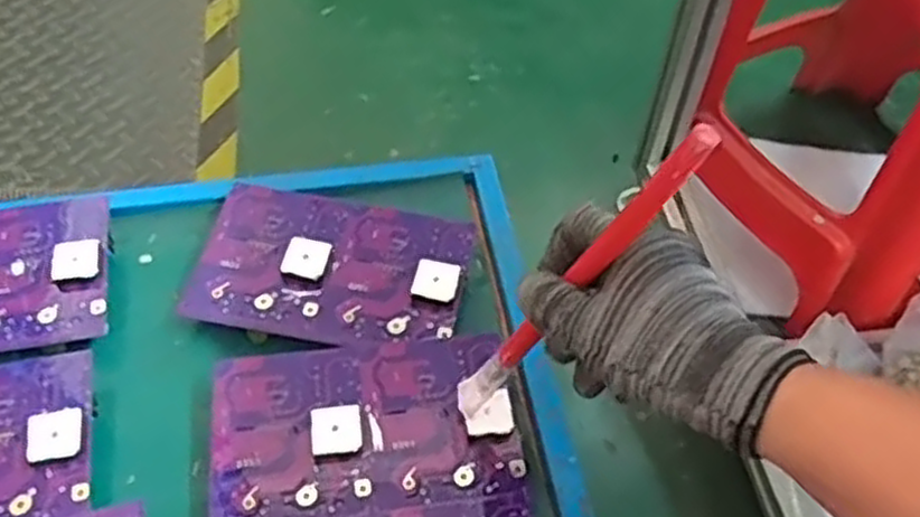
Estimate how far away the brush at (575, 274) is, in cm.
43.8
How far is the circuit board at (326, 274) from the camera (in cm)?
63.3
